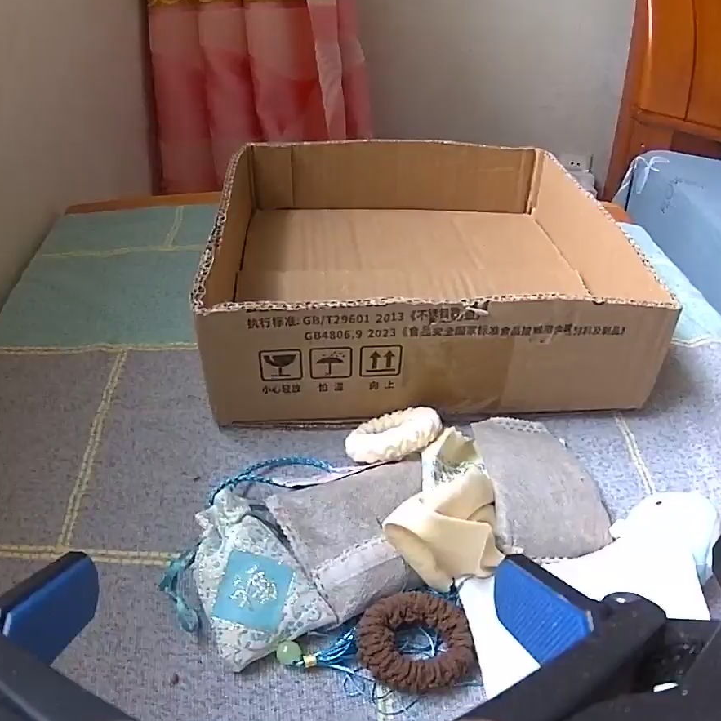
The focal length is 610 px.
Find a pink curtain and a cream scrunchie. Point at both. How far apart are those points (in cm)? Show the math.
Pink curtain: at (255, 30), depth ≈ 74.3 cm
Cream scrunchie: at (394, 434), depth ≈ 28.3 cm
Offset across the image ≈ 56.6 cm
Depth offset = 74.3 − 28.3 = 46.0 cm
Total distance = √(offset across the image² + depth offset²) = √(56.6² + 46.0²) = 72.9 cm
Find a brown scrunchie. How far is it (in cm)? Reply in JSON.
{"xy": [415, 643], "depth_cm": 23.4}
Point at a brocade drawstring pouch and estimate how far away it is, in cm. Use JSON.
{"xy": [255, 594], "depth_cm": 23.4}
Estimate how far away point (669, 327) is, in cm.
27.5
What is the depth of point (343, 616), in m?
0.238
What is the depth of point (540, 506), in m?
0.258
